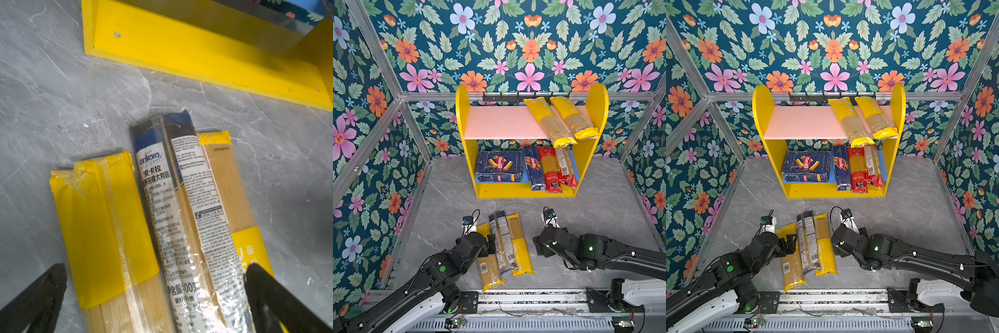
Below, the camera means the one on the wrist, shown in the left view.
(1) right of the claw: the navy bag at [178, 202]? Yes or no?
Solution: yes
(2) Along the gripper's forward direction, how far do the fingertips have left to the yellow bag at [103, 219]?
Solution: around 7.9 cm
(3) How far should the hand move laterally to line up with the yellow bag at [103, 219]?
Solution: left 5.0 cm
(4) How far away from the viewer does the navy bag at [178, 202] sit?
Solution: around 20.0 cm
